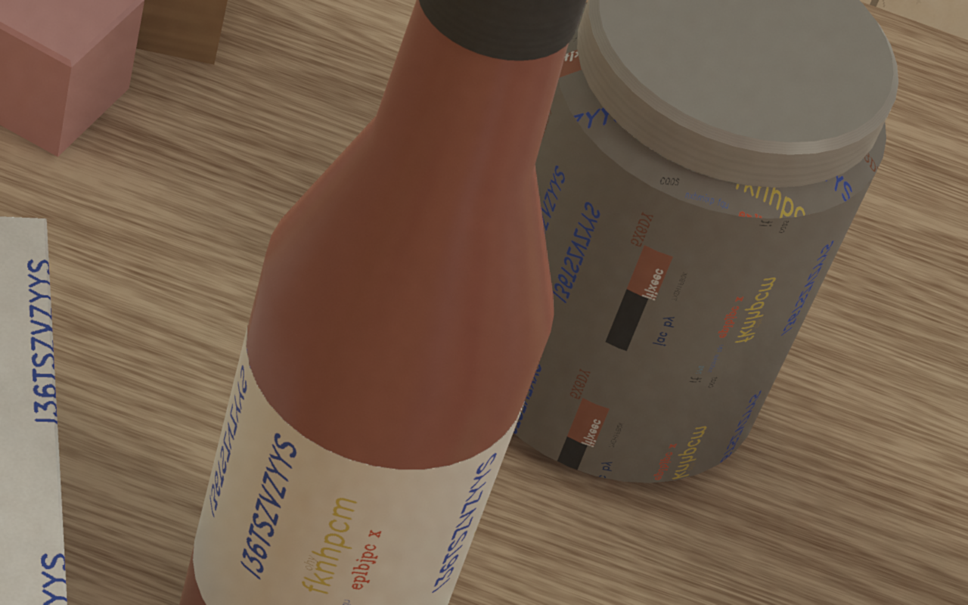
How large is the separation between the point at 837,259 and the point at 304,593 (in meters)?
0.27

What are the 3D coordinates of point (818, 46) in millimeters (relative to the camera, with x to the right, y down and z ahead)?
(81, -62, 609)

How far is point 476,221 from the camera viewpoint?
1.558 feet

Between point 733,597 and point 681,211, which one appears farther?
point 733,597

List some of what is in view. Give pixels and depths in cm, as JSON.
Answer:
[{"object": "jar", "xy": [694, 218], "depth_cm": 59.4}]

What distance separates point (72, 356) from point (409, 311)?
7.85 inches

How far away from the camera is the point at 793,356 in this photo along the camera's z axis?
0.72 meters

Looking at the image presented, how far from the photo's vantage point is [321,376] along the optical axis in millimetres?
494

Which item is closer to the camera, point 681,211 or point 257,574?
point 257,574

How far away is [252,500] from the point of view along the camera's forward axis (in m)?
0.53

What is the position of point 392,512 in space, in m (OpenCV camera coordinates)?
(-0.019, 0.043, 0.518)

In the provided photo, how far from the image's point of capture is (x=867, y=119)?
0.59m

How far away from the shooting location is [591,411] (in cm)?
64.7

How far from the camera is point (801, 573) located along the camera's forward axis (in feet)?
2.19

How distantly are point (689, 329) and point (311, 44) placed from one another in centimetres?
19.3

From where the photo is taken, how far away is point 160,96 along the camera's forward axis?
2.398ft

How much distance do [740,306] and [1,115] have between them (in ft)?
0.73

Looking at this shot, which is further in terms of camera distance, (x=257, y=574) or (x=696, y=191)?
(x=696, y=191)
